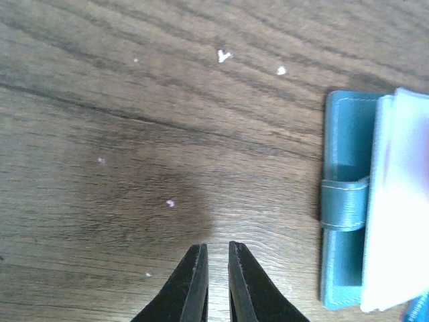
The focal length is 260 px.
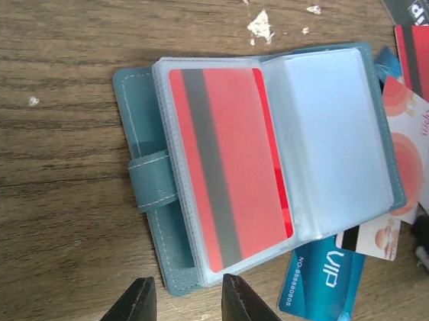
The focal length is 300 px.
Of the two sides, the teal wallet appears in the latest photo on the left.
